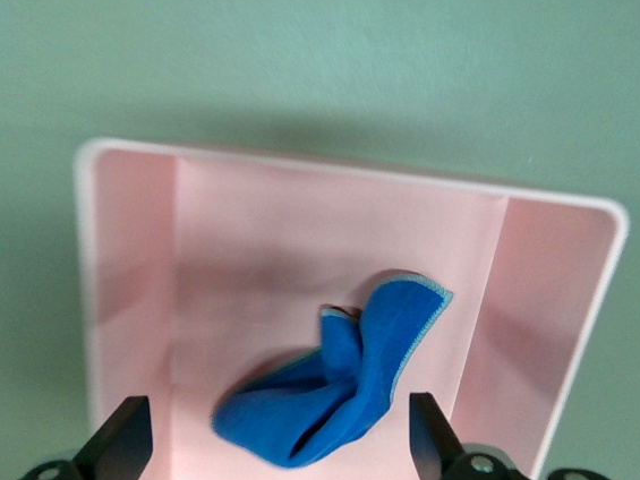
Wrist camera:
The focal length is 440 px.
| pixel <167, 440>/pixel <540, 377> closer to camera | Pixel <540, 377> |
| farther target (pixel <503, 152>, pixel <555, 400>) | Pixel <503, 152> |
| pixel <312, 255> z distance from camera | 313 millimeters |
